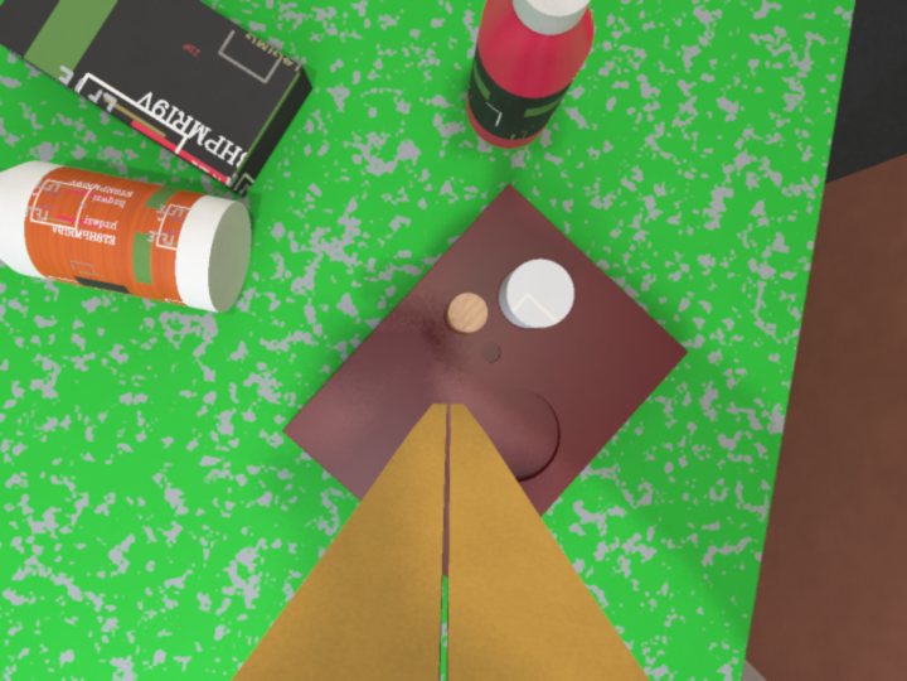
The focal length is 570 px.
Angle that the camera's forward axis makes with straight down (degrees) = 3
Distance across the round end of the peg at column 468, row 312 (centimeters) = 2.0
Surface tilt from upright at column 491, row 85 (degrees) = 0
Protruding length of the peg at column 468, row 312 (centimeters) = 2.9
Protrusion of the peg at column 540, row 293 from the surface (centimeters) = 2.9
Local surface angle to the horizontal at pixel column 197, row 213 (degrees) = 34
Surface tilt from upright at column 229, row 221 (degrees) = 0
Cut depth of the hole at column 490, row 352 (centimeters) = 0.3
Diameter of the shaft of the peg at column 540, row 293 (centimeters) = 3.4
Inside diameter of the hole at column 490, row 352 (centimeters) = 1.1
